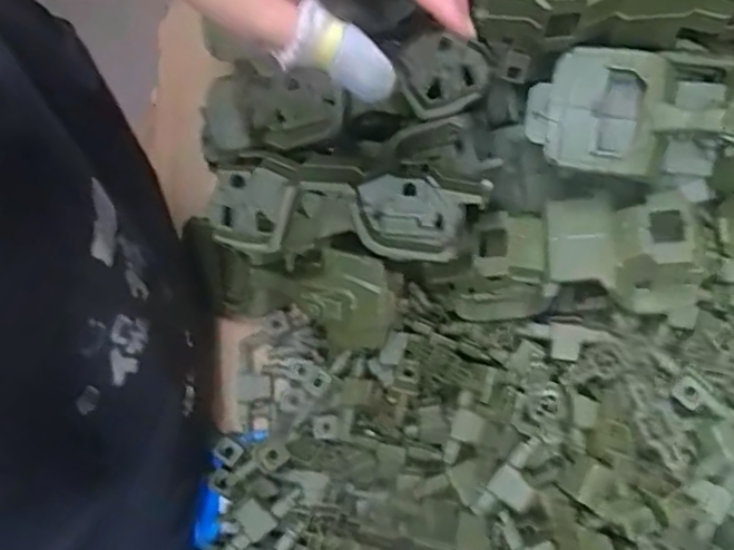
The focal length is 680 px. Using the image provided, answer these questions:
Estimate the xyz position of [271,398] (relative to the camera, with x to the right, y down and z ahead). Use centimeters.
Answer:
(-7.3, 9.4, 52.0)

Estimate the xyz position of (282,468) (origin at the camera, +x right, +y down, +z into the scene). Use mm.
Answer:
(-61, 140, 492)

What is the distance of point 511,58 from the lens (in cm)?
48.5

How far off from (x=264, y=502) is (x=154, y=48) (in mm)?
415

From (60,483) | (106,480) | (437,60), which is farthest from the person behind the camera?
(437,60)

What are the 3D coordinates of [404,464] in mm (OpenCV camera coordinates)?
(26, 129, 459)

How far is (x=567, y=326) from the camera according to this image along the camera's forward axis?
46.0cm

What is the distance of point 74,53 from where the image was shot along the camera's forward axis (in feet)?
1.113

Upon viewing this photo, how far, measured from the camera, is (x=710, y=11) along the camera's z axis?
0.404m

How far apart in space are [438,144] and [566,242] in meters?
0.114

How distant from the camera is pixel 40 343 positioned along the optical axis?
25.3 centimetres

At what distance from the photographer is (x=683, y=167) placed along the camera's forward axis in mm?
454

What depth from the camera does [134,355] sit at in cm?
33.1

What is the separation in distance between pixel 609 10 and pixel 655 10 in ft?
0.094

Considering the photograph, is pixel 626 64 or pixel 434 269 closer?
pixel 626 64

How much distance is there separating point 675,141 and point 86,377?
1.266ft

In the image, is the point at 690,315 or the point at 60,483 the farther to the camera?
the point at 690,315

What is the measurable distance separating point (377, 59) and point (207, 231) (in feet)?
0.806

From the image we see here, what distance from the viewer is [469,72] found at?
46.0 cm

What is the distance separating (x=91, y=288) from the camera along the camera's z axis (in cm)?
29.2

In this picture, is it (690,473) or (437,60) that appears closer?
(690,473)

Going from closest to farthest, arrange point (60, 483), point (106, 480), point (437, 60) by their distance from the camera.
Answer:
point (60, 483) → point (106, 480) → point (437, 60)

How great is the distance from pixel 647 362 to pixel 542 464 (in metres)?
0.098
